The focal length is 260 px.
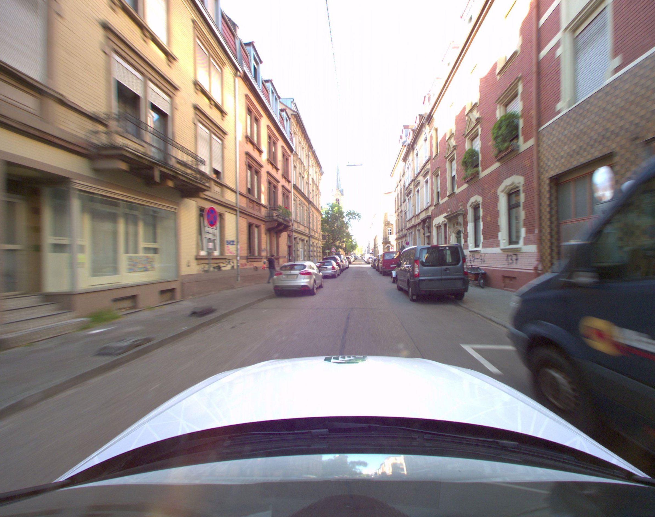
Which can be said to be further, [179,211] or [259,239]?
[259,239]

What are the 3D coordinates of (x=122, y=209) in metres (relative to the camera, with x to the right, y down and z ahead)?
(-5.98, -1.41, 8.11)

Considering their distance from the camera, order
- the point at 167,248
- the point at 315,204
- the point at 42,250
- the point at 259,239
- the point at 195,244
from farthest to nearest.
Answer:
the point at 315,204 → the point at 259,239 → the point at 195,244 → the point at 167,248 → the point at 42,250

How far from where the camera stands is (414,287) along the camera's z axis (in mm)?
8528

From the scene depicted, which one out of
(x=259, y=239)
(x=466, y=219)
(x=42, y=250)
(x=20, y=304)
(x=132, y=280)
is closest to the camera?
(x=20, y=304)

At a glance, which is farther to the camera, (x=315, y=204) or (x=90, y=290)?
(x=315, y=204)

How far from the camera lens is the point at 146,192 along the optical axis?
8.14 meters

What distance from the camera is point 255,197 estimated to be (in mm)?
16237

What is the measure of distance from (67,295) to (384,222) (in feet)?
183

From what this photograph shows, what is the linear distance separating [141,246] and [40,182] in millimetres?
2996

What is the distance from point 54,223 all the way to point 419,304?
31.8 feet

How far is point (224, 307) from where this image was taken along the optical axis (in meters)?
8.34

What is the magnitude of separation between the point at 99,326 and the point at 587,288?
839 centimetres

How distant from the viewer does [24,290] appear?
20.0 ft

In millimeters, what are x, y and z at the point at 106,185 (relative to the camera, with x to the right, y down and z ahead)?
(-5494, -1816, 6921)

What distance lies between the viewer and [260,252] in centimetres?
1714

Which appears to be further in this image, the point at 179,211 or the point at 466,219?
the point at 466,219

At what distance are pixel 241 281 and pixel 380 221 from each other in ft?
216

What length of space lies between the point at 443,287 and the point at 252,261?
11.1 metres

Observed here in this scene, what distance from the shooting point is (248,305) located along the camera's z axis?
24.8ft

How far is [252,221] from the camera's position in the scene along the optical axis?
51.9ft

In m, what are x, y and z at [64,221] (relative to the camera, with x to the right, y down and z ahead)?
(-6.31, -0.88, 6.75)

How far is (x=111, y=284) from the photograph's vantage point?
304 inches
